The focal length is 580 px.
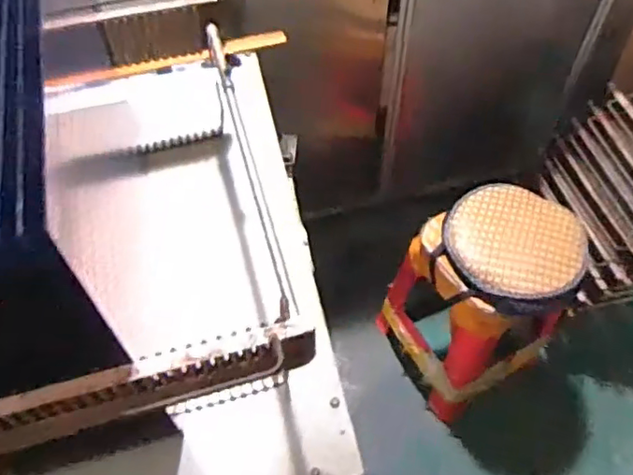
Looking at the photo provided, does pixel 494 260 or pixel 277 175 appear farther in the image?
pixel 494 260

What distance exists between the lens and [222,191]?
87.5 centimetres

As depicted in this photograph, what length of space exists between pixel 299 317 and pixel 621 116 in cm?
103.7

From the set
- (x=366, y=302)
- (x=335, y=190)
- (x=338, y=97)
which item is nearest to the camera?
(x=338, y=97)

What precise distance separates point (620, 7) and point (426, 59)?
0.430m

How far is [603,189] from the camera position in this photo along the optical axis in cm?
128.1

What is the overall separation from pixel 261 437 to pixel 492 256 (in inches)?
24.36

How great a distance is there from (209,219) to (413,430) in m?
0.824

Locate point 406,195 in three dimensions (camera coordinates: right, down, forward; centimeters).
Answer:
(23.5, -10.9, 151.1)

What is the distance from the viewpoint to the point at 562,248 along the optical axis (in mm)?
1118

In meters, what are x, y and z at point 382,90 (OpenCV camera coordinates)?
(0.148, -0.328, 1.286)

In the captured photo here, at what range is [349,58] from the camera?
1.175 m

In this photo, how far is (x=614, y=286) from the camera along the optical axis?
1261 millimetres

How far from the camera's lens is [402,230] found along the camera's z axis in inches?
60.38

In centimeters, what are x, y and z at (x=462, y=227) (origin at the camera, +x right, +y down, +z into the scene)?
(29.1, -2.0, 114.7)

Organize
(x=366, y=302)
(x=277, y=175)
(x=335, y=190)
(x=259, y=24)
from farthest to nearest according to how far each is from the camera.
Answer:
1. (x=366, y=302)
2. (x=335, y=190)
3. (x=259, y=24)
4. (x=277, y=175)

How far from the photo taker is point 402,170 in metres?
1.491

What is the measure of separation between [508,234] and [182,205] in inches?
25.41

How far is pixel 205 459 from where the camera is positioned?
2.109ft

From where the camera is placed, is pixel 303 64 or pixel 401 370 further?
pixel 401 370

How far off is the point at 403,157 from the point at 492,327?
50.6 cm

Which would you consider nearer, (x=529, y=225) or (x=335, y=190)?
(x=529, y=225)

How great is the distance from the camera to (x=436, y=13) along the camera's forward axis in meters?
1.356
